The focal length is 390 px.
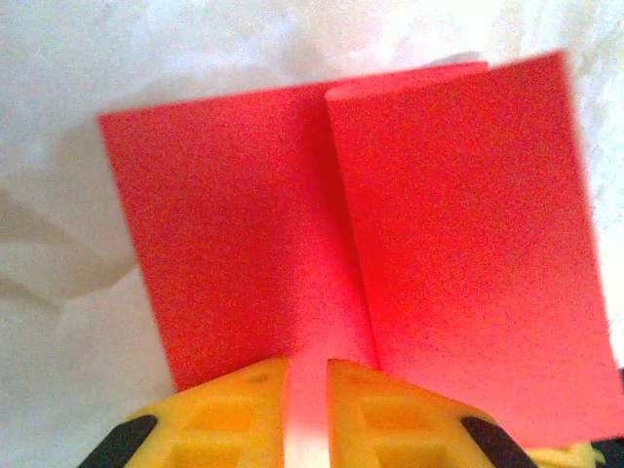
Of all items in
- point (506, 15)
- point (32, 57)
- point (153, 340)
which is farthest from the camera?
point (506, 15)

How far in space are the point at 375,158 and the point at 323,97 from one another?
0.053 feet

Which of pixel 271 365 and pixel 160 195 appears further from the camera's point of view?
pixel 271 365

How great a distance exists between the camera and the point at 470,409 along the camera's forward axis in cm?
6.6

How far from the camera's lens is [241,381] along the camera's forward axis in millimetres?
76

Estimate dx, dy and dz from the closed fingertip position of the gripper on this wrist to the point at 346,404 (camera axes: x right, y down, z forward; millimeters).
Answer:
(7, -4, -26)

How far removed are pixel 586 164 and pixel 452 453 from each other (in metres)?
0.186

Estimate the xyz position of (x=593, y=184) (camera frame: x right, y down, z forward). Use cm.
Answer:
(15.5, -2.8, 20.4)

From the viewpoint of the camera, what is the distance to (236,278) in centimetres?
7.5

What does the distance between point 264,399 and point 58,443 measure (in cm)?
3.7

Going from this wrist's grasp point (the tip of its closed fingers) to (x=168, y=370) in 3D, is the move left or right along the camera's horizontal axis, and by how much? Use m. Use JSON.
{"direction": "left", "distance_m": 0.028}

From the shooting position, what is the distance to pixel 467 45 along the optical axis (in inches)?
3.77

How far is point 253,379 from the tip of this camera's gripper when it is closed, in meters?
0.020

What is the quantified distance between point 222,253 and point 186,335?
0.058ft

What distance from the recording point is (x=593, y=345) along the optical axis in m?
0.094

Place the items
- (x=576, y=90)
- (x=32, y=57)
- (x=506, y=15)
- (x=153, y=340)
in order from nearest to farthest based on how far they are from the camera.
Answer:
(x=32, y=57)
(x=153, y=340)
(x=506, y=15)
(x=576, y=90)

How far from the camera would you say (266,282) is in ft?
0.262

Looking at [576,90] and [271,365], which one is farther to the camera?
[576,90]

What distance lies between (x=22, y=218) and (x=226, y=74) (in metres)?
0.036

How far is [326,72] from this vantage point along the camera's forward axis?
7.3 cm

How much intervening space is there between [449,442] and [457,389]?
47 millimetres

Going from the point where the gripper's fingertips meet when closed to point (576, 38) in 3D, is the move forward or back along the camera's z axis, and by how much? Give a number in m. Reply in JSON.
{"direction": "forward", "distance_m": 0.036}

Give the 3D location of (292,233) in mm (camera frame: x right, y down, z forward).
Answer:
(-3, -1, 79)

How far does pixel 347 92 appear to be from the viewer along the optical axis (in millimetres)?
75

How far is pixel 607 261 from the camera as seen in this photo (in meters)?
0.305

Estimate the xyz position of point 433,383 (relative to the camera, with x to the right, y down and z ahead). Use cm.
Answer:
(3.3, 3.8, 9.9)

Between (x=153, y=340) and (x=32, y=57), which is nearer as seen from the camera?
(x=32, y=57)
